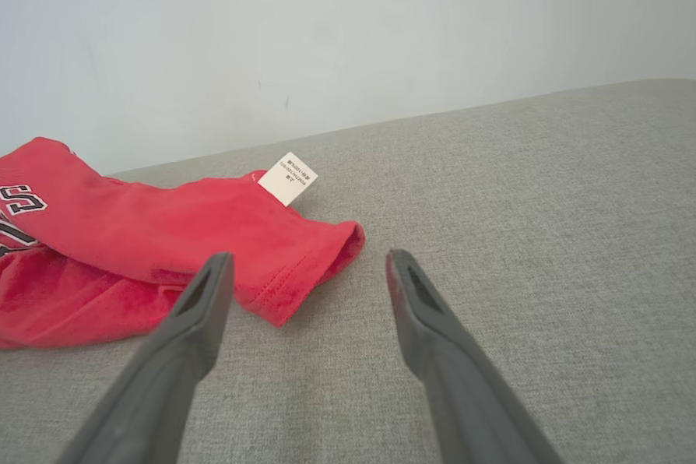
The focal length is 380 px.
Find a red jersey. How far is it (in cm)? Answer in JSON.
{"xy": [152, 240], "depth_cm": 21.5}
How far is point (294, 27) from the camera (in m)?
0.512
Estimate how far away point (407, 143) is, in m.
0.339
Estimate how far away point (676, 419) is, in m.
0.133
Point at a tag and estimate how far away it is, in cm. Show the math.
Position in the image: (288, 178)
Opposite edges: (272, 194), (304, 162)
Apparent size = √((304 - 272)² + (194 - 162)²) = 45 px
Real size ≈ 3.0 cm
Depth = focal length × real size / apparent size = 380 × 3.0 / 45 = 25.3 cm
